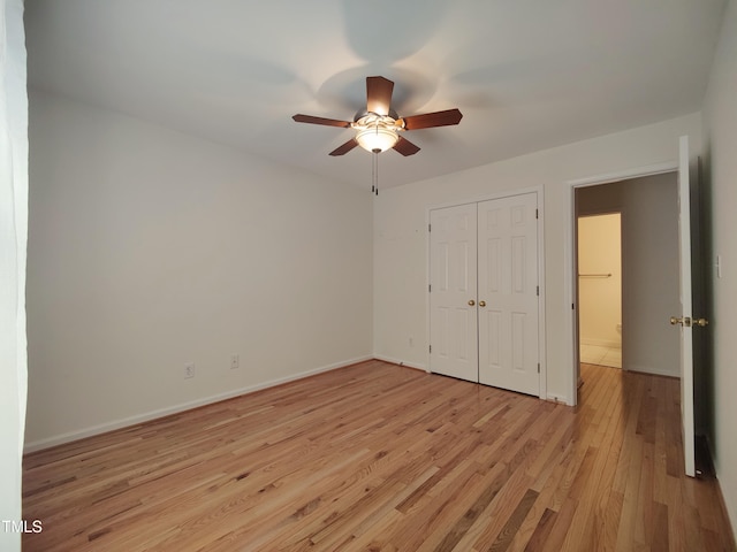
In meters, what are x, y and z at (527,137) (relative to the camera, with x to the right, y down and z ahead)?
(1.40, -1.22, 2.85)

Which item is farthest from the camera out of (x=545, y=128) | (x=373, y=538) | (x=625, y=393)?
(x=625, y=393)

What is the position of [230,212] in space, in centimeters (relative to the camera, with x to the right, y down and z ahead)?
(-135, -63, 318)

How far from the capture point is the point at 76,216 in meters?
2.35

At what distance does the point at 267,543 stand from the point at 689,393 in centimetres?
241

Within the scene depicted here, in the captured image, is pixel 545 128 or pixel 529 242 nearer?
pixel 545 128

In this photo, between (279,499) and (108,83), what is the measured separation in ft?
9.10

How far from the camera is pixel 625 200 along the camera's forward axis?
13.3 feet

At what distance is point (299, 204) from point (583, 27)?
9.46ft

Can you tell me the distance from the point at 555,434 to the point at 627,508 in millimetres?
779

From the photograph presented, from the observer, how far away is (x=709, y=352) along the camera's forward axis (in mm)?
2182

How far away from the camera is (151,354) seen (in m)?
2.69

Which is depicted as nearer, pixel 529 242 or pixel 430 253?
pixel 529 242

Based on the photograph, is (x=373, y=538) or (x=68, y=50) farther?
(x=68, y=50)

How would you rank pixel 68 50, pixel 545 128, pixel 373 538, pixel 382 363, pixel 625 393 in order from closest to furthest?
1. pixel 373 538
2. pixel 68 50
3. pixel 545 128
4. pixel 625 393
5. pixel 382 363

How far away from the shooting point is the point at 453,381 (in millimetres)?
3699

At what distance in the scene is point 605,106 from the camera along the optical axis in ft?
7.67

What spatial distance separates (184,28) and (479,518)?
2.87 metres

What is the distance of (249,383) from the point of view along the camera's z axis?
3307 mm

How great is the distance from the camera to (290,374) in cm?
366

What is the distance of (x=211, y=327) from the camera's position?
304 centimetres

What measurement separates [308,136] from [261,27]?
123cm

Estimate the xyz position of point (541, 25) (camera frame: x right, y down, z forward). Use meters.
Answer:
(0.86, -1.24, 1.61)
